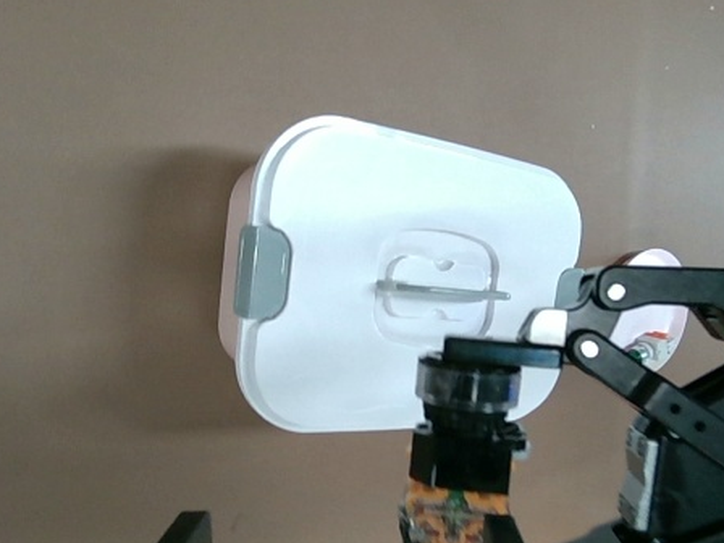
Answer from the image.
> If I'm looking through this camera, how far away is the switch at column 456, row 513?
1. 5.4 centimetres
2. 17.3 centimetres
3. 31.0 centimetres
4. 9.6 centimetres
2
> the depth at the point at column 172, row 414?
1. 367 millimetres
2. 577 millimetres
2
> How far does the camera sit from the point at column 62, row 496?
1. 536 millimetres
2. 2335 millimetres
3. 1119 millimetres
1
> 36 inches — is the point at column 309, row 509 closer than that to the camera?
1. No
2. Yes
2
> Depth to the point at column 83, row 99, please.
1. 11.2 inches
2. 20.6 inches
2
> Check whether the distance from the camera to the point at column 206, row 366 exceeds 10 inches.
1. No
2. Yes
2
